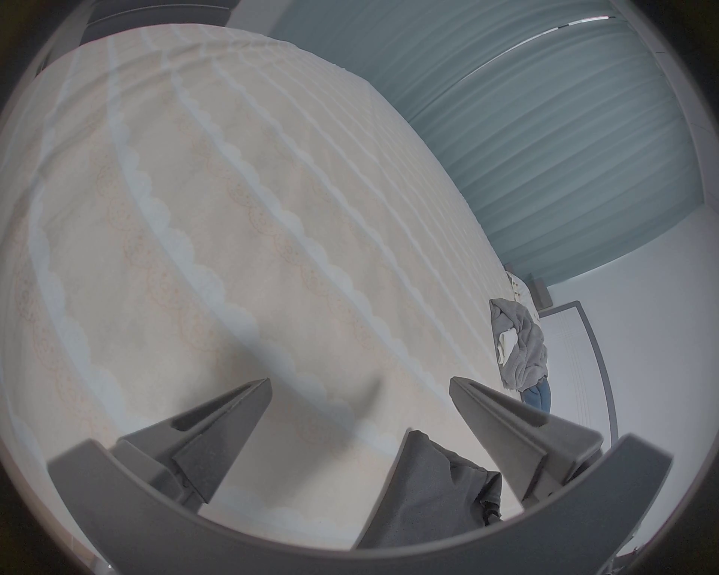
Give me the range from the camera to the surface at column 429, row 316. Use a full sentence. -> The estimated depth of the surface at column 429, row 316 from the camera is 22.8 cm.
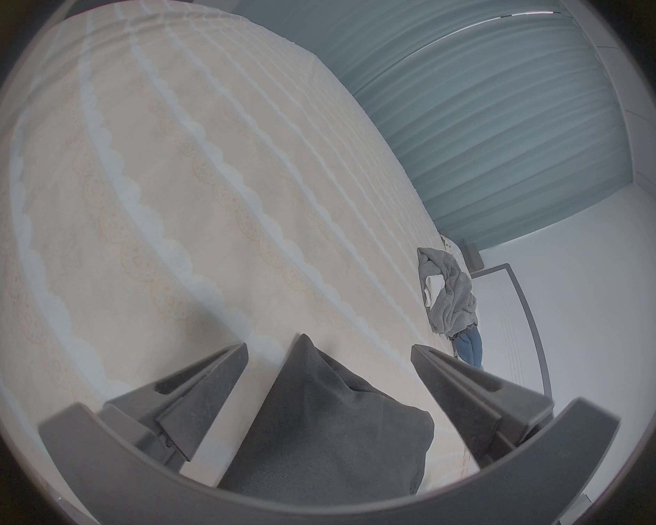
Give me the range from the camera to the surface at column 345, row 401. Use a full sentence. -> The estimated depth of the surface at column 345, row 401 from the camera is 11.7 cm.
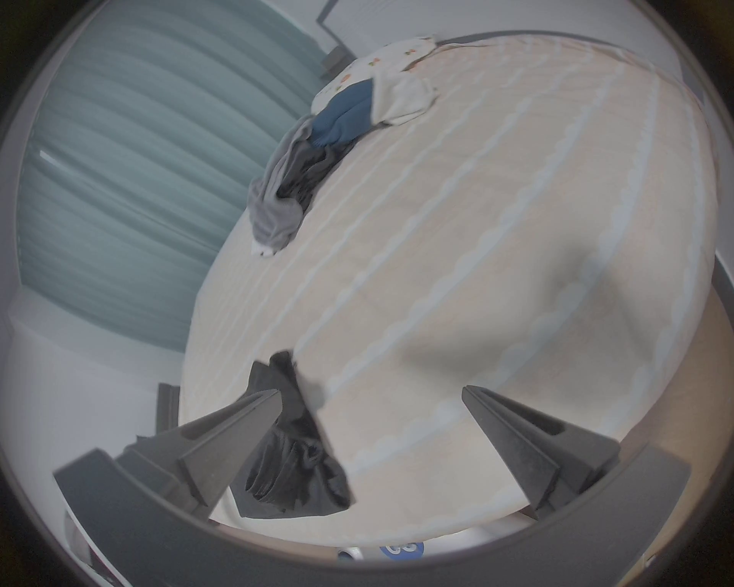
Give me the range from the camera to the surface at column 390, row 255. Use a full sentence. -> The estimated depth of the surface at column 390, row 255 from the camera is 20.4 cm.
